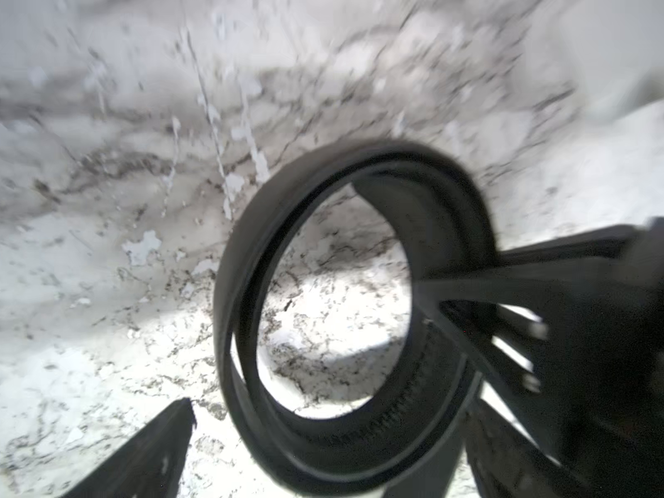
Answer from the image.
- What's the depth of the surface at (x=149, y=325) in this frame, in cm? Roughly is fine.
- 13 cm
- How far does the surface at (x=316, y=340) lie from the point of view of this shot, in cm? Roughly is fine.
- 16 cm
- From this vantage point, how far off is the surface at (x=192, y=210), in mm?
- 127 mm
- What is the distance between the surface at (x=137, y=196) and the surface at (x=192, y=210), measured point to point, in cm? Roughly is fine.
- 2 cm
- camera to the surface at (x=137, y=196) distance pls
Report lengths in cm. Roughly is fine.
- 12 cm
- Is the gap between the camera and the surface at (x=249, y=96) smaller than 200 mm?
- yes
